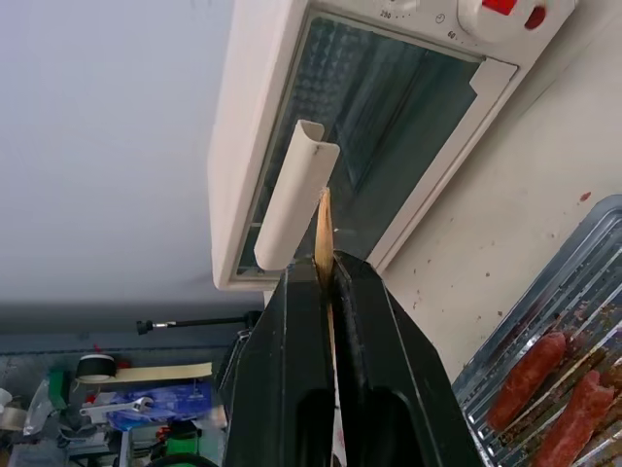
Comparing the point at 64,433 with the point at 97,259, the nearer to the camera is the point at 97,259.
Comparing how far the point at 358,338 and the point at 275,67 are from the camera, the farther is the point at 275,67.
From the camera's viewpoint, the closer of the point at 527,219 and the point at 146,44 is the point at 527,219.
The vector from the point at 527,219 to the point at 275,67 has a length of 20.0 cm.
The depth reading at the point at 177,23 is 48.4 cm.
